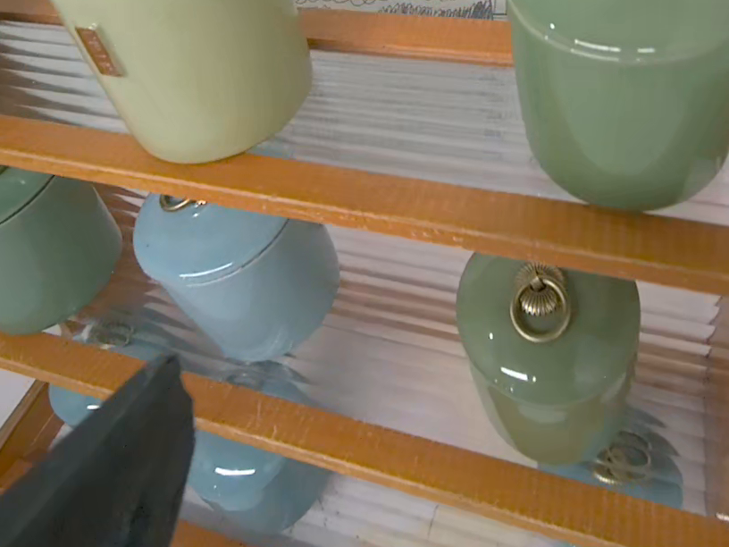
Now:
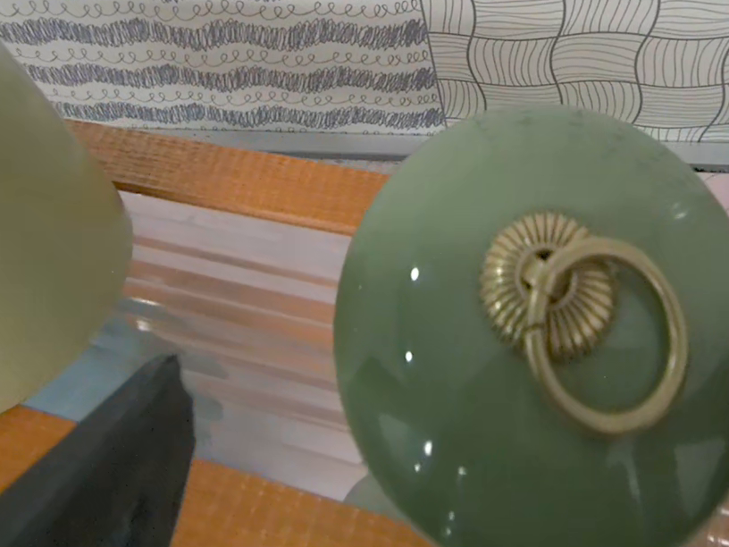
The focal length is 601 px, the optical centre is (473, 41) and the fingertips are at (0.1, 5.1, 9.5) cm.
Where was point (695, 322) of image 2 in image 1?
out of view
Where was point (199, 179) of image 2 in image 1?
[356, 31]
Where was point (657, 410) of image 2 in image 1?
out of view
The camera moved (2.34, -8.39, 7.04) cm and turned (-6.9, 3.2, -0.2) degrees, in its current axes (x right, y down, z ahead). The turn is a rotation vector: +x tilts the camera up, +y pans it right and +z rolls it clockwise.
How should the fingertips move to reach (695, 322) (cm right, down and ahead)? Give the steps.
In image 1: out of view, so can't triangulate
Estimated depth ≈ 9.2 cm
Right of the camera ≈ 3.4 cm
Down from the camera ≈ 4.0 cm
Offset = (right, down, depth) - fingertips = (3.4, 4.0, 9.2) - (0.1, 5.1, 9.5) = (3.3, -1.1, -0.3) cm
Is that point where the fingertips would close? maybe
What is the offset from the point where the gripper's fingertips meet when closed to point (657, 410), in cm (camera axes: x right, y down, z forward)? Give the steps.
In image 1: out of view, so can't triangulate
Estimated depth ≈ 8.4 cm
Right of the camera ≈ 2.6 cm
Down from the camera ≈ 4.8 cm
Offset = (right, down, depth) - fingertips = (2.6, 4.8, 8.4) - (0.1, 5.1, 9.5) = (2.5, -0.3, -1.1) cm
Is that point where the fingertips would close? maybe
